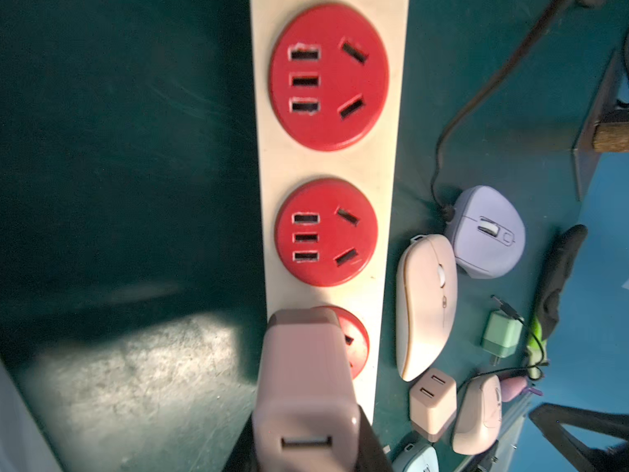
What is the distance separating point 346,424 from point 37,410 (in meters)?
0.102

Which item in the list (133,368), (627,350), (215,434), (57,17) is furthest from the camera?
(627,350)

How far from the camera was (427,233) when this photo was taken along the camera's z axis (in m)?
0.209

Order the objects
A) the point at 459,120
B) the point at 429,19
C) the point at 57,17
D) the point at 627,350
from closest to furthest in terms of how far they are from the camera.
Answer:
the point at 57,17 < the point at 429,19 < the point at 459,120 < the point at 627,350

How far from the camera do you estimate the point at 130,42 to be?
0.273 ft

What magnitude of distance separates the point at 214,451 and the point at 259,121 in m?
0.143

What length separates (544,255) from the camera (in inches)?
16.47

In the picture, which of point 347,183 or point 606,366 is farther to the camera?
point 606,366

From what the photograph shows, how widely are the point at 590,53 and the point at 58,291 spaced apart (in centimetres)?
50.2

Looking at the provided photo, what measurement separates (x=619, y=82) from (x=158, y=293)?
24.93 inches

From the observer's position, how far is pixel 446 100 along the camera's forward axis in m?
0.187

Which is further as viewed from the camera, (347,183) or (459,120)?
(459,120)

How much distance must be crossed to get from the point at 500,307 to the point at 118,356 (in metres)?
0.382

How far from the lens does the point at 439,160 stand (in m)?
0.196

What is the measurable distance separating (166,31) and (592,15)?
422 millimetres

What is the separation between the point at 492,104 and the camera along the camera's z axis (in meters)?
0.225

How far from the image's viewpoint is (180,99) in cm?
9.4

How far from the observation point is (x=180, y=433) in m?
0.117

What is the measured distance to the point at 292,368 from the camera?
0.228ft

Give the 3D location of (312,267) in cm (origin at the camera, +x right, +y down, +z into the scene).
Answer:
(-0.1, 1.0, 9.2)

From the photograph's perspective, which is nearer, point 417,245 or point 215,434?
point 215,434

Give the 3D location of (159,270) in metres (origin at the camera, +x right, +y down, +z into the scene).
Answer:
(-0.057, 0.012, 0.099)

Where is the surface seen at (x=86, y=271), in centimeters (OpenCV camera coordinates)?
(-7.4, 1.1, 8.6)
